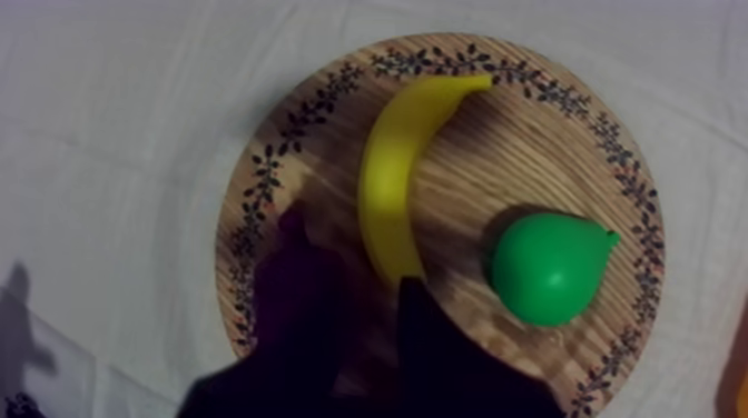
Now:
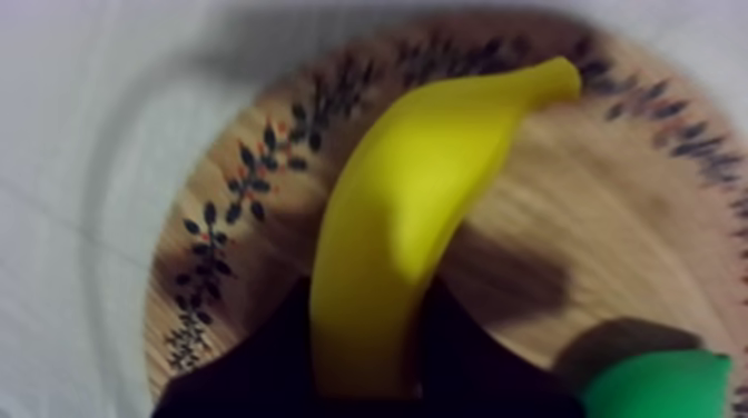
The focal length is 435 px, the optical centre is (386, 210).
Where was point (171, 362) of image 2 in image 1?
[234, 251]
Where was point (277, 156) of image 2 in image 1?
[309, 116]
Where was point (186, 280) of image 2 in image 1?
[251, 193]
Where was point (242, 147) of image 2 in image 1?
[288, 112]
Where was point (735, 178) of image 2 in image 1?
[586, 111]
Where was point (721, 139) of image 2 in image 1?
[574, 87]
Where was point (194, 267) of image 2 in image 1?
[256, 183]
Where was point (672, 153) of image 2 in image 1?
[539, 99]
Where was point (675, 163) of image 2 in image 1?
[542, 104]
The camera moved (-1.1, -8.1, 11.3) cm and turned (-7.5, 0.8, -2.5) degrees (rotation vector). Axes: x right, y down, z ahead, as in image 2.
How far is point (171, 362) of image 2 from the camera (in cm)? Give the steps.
In image 1: (234, 251)
Lens distortion: too large to triangulate
Depth by eye ≈ 16.7 cm
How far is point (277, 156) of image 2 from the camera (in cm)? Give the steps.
In image 1: (309, 116)
Lens distortion: small
Corrected for the turn = (309, 116) rotated by (7.5, -0.8, 2.5) degrees = (305, 50)
Parallax in y = 50 − 156 = -106 px
Pixels from centre = 50 − 210 = -160 px
Depth = (focal length × move down − pixels from centre × move ahead) ÷ parallax = (435 × (-8.1) − (-160) × 11.3) ÷ (-106) = (-3523.5 − (-1808)) ÷ (-106) = -1715.5 ÷ (-106) = 16.2 cm
